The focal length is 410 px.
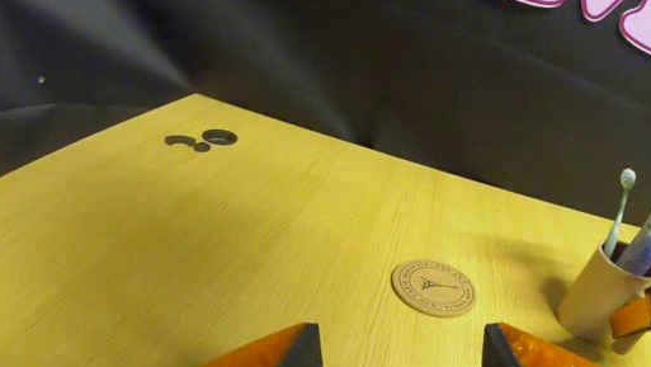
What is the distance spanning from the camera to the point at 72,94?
613 mm

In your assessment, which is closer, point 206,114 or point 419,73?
point 419,73

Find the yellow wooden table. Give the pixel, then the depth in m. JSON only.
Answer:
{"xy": [132, 241], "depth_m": 0.339}

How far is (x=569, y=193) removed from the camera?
594mm

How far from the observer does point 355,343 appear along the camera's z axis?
297mm

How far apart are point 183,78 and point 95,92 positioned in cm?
16.9

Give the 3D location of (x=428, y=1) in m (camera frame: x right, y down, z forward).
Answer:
(0.128, -0.273, 0.474)

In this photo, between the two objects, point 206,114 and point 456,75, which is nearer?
point 456,75

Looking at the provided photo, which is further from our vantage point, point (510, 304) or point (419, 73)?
point (419, 73)

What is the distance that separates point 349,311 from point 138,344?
175 millimetres

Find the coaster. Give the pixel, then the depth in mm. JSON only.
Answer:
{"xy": [433, 287], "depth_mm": 379}

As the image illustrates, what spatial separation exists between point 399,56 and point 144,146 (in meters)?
0.376

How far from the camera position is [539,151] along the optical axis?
1.866ft

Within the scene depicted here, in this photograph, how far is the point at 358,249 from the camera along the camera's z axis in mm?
417

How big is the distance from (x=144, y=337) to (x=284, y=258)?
16.3cm

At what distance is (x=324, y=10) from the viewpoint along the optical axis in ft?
1.715

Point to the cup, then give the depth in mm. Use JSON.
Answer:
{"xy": [593, 296], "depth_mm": 316}

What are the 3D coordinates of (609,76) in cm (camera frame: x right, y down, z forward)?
(40.4, -17.1, 45.9)

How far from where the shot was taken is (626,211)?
0.578m

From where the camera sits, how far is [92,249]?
0.312m
